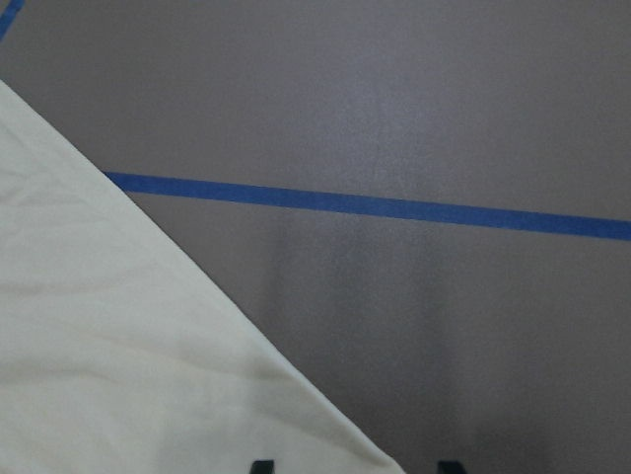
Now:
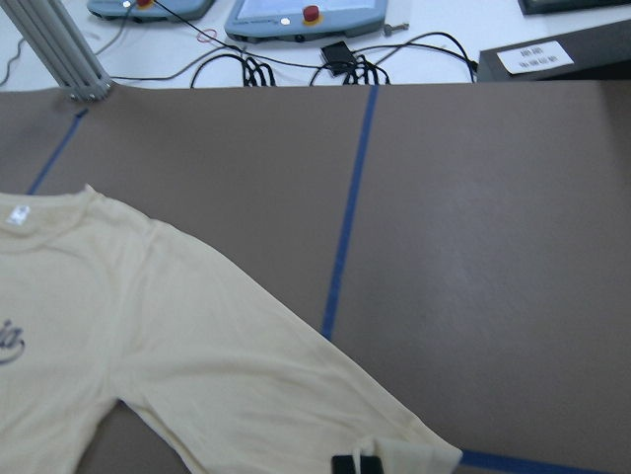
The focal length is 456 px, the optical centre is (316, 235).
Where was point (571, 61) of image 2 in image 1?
out of view
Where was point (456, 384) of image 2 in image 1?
[137, 107]
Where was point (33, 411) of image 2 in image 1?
out of view
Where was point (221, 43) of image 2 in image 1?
out of view
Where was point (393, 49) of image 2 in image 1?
out of view
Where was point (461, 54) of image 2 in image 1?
out of view
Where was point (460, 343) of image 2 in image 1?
[157, 63]
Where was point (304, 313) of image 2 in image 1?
out of view
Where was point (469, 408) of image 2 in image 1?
[145, 131]
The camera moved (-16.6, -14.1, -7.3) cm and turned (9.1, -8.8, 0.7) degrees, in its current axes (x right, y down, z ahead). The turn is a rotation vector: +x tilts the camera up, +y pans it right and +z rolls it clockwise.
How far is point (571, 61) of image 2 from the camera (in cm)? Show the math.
In image 1: out of view, so can't triangulate
Depth by eye ≈ 56.9 cm
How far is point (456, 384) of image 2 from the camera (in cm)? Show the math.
In image 1: (137, 107)
Lens distortion: small
With the camera's turn undone = (137, 107) rotated by (-9.1, 8.8, -0.7) degrees = (217, 188)
Disparity in x = 217 − 456 = -239 px
Pixels from centre = 217 − 316 = -99 px
Depth = (focal length × move right − pixels from centre × move ahead) ÷ disparity = (456 × (-16.6) − (-99) × (-7.3)) ÷ (-239) = (-7569.6 − 722.7) ÷ (-239) = -8292.3 ÷ (-239) = 34.7 cm
